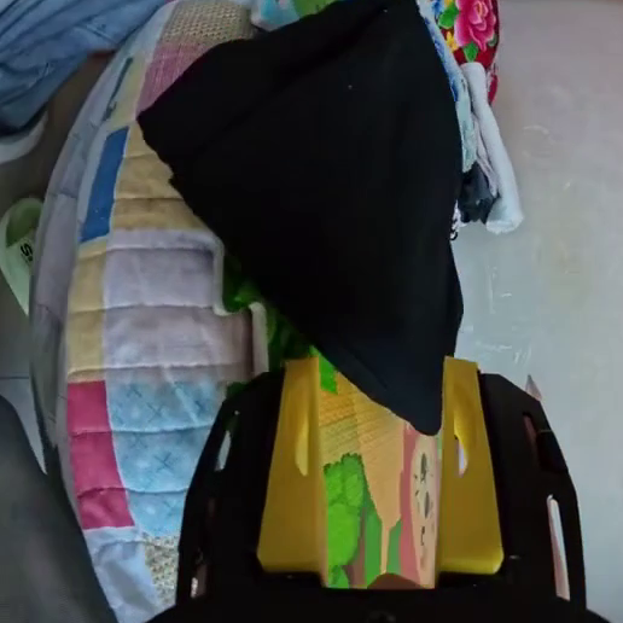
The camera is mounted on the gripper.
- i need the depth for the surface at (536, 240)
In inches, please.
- 41.2 inches.
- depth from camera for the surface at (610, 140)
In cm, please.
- 91.6 centimeters.
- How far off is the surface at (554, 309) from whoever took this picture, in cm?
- 98.9 centimeters.
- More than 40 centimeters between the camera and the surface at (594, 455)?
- Yes.
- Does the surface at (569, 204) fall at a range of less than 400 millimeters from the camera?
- No.
